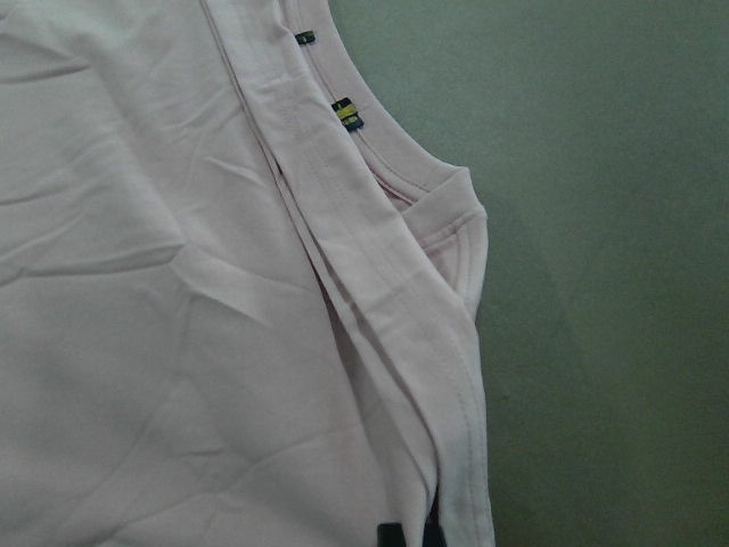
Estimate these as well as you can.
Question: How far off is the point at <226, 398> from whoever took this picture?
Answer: approximately 18.5 cm

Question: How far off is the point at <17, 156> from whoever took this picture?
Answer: approximately 23.3 cm

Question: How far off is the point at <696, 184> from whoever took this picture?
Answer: approximately 22.7 cm

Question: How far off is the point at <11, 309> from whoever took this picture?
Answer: approximately 20.5 cm

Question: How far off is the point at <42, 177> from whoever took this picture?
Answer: approximately 22.8 cm

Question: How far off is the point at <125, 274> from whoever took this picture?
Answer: approximately 20.7 cm

